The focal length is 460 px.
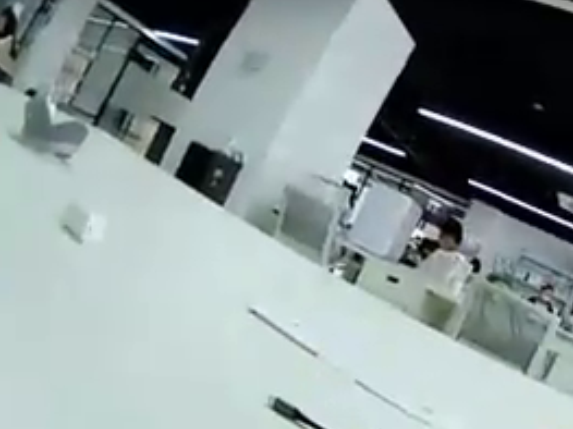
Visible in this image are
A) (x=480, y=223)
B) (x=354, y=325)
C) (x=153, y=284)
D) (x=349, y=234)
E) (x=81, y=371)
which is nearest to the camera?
(x=81, y=371)

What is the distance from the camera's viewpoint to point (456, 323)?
75.47 inches

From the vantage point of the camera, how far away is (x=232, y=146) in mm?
3330

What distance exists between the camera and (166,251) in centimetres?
68.3

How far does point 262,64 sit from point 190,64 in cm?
85.6

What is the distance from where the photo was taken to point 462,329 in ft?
6.204

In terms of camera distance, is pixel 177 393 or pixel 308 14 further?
pixel 308 14

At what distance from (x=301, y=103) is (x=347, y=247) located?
1.109m

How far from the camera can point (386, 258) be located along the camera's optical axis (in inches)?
104.26

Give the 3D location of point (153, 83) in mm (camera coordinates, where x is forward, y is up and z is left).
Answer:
(6594, 1910, 2124)

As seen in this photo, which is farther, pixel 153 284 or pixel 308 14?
pixel 308 14

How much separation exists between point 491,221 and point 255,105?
9.015 feet

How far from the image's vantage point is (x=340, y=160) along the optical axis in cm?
381.2

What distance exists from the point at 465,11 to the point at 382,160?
2179mm

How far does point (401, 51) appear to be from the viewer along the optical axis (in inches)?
150.19

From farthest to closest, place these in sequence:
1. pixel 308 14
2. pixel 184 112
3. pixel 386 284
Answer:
1. pixel 184 112
2. pixel 308 14
3. pixel 386 284

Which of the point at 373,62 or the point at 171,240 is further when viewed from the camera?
the point at 373,62

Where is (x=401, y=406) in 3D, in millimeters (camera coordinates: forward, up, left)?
(458, -209, -116)

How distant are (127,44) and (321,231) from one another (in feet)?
18.811

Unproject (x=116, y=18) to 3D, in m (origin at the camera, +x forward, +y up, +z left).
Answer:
(6.735, 3.088, 3.039)

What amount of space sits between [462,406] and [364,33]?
3299 millimetres

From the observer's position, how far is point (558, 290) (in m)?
3.940

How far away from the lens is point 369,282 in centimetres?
253.7
